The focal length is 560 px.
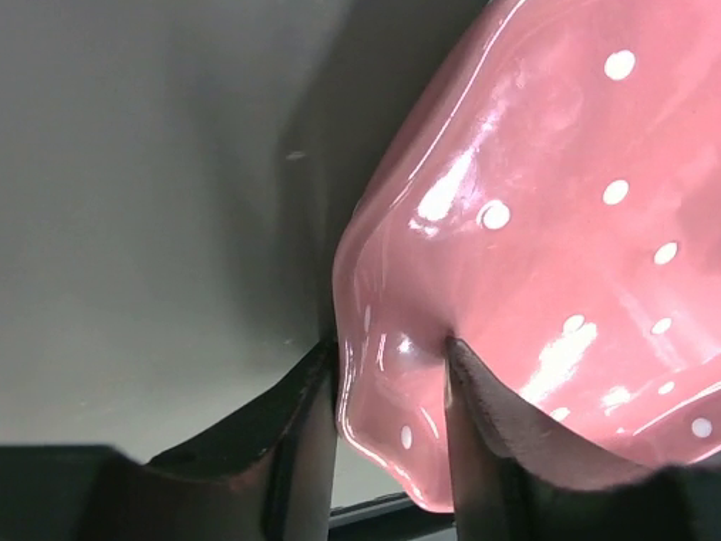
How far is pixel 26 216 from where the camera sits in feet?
0.325

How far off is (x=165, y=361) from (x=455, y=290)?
71 millimetres

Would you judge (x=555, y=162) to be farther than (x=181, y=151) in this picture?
Yes

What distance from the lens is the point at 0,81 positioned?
8.5 centimetres

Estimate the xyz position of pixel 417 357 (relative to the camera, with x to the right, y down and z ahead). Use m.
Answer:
(0.015, 0.023, 0.143)

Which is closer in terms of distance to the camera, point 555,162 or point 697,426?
point 555,162

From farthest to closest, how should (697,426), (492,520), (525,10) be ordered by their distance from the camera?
(697,426) → (525,10) → (492,520)

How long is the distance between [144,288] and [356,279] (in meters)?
0.045

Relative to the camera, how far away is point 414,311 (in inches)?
5.32

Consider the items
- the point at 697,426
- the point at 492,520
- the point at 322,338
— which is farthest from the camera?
the point at 697,426

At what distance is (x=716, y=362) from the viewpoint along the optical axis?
0.186m

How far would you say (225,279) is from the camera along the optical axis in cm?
12.3

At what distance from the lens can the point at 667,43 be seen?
0.365ft

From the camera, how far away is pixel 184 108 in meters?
0.097

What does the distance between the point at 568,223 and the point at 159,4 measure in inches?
3.87

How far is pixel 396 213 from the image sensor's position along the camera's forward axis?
4.66 inches

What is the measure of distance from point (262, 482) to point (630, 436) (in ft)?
0.560

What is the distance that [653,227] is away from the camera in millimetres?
143

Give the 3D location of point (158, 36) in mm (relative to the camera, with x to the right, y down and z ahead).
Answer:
(-32, -37, 89)

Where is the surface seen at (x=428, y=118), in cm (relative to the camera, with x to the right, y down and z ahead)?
(1.3, -3.0, 10.8)

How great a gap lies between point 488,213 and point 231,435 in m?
0.074

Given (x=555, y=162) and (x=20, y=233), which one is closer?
(x=20, y=233)
